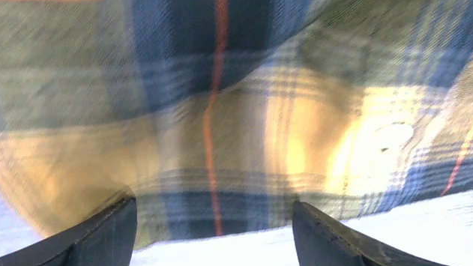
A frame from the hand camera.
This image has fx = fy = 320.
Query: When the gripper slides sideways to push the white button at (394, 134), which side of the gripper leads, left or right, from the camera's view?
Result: Right.
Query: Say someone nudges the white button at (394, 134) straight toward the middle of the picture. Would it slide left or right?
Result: Left.
